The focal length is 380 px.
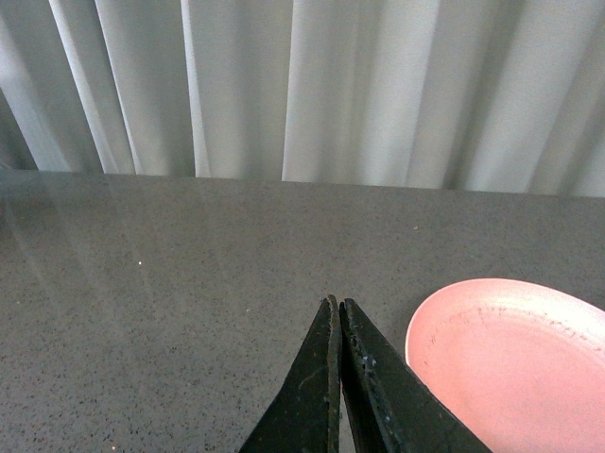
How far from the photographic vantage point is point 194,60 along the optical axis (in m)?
0.518

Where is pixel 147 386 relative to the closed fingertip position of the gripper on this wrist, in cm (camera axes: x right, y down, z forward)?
(-14.2, 11.3, 22.2)

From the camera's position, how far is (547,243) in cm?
50.0

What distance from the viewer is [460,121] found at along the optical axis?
0.575 metres

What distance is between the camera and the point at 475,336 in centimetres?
36.5

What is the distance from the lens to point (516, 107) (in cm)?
53.9

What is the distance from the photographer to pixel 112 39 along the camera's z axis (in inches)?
20.16

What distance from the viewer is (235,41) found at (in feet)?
1.712

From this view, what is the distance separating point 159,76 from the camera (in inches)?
22.41

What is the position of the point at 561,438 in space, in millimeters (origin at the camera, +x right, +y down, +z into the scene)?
(198, 158, 285)

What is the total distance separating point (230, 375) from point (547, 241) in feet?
1.468

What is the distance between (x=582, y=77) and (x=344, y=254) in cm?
41.1

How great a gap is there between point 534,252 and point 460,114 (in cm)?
22.9

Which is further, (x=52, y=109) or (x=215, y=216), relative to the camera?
(x=52, y=109)

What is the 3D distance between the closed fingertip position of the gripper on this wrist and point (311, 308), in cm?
30.7

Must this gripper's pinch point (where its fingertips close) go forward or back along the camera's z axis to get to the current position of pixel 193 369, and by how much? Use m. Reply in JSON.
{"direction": "forward", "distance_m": 0.238}

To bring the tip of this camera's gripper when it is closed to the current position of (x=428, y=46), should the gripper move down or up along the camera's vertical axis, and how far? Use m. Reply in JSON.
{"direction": "up", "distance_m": 0.267}

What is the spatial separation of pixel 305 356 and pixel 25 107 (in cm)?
73.9

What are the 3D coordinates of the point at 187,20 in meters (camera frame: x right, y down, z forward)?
(-0.148, -0.275, 0.485)

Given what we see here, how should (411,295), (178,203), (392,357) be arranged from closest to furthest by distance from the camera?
(392,357)
(411,295)
(178,203)

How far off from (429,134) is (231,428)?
494mm

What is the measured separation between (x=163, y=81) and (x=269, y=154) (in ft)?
0.651

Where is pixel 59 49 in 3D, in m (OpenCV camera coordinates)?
(-0.374, -0.281, 0.575)

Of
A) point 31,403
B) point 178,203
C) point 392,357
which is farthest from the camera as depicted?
point 178,203

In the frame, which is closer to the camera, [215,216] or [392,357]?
[392,357]

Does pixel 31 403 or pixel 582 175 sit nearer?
pixel 31 403

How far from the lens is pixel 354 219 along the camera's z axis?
0.554 metres
